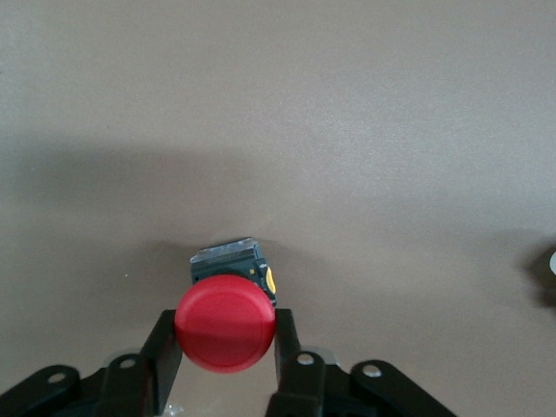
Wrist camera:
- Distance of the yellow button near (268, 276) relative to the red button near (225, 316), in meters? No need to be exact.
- I get 0.05 meters.
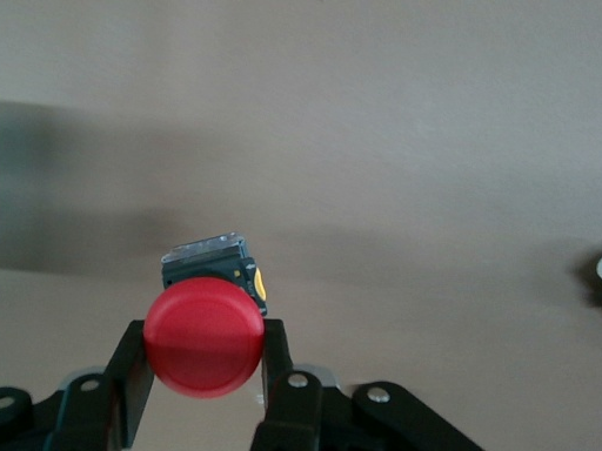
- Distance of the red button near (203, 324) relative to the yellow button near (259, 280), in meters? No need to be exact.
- I get 0.05 meters.
